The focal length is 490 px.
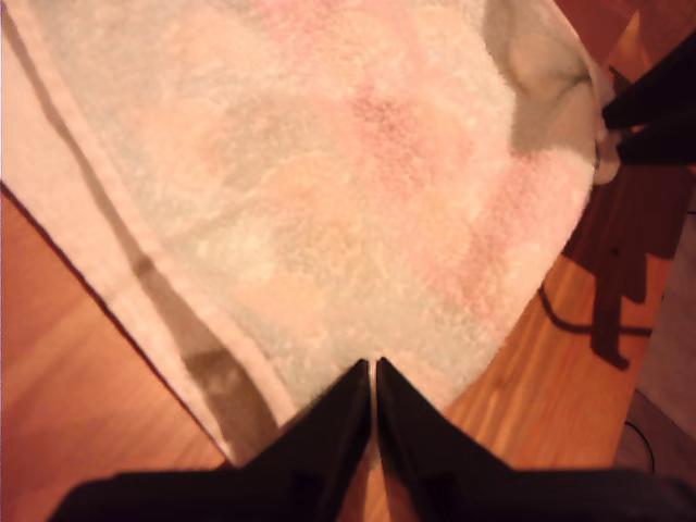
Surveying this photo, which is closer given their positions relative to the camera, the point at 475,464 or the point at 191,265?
the point at 475,464

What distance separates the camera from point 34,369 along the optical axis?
0.121m

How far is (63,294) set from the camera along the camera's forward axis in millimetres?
129

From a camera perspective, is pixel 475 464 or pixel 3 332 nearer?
pixel 475 464

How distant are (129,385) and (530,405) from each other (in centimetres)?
13.7

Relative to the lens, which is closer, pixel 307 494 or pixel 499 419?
pixel 307 494

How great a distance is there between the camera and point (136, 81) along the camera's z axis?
14.4 cm

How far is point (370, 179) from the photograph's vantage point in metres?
0.166

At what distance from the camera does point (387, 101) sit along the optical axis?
0.593 feet

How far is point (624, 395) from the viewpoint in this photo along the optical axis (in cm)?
20.7

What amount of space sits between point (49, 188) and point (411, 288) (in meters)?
0.104

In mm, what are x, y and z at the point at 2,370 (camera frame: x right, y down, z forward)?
(-86, 24, 118)

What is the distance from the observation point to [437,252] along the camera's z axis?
6.42 inches

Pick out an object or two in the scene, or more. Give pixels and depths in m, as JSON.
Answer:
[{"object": "tea towel", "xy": [359, 185], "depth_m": 0.163}]

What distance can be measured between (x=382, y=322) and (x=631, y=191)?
18.4 centimetres

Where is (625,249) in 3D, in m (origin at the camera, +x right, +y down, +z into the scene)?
(0.129, -0.010, 0.240)

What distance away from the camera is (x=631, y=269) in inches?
9.33

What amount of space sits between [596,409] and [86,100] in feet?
0.681
